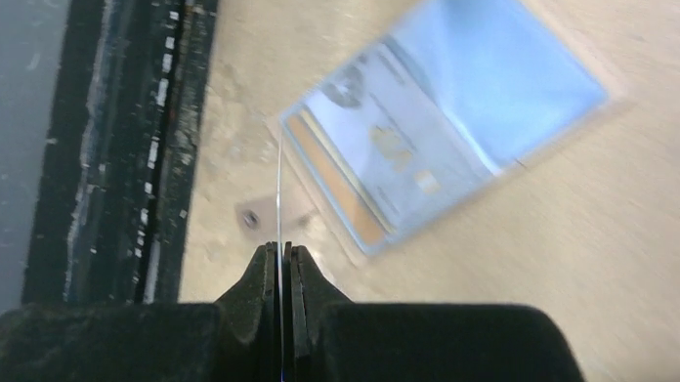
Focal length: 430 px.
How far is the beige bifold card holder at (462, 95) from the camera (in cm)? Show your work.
Physical size: about 16.0 cm
Edges: (321, 214), (556, 19)
Size in pixels = sqrt((556 - 321)^2 + (214 - 19)^2) = 305 px
Depth = focal length * physical size / size in pixels = 430 * 16.0 / 305 = 22.6 cm
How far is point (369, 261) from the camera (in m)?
0.239
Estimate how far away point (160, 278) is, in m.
0.300
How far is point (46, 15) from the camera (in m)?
0.362
